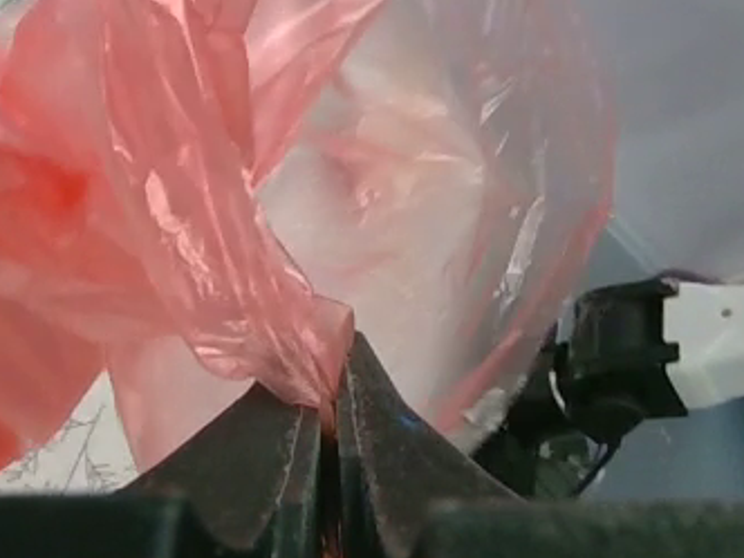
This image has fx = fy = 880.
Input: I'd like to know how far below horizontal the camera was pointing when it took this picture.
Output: 42°.
